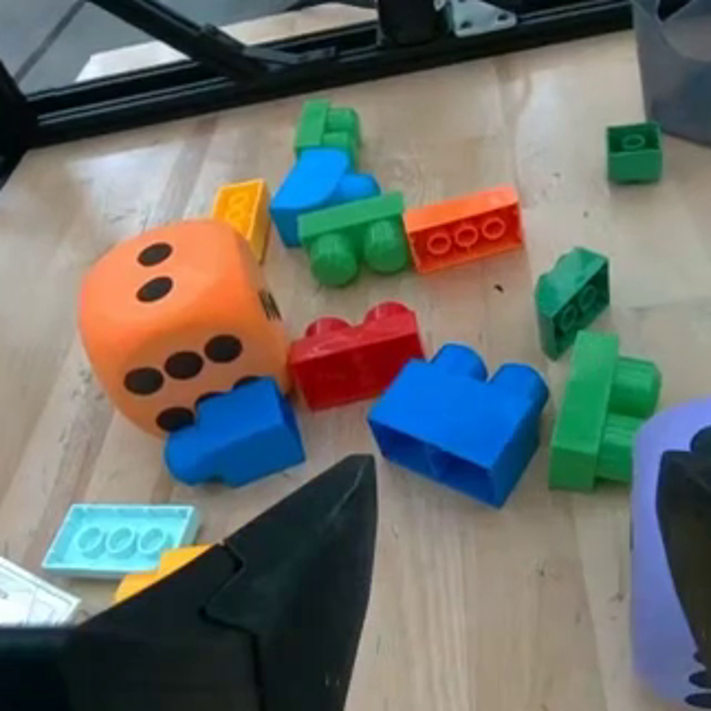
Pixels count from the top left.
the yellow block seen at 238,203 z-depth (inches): 18
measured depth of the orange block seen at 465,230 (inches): 16
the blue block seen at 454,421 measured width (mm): 69
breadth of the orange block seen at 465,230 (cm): 4
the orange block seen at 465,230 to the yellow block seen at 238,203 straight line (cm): 16
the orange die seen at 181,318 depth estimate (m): 0.31
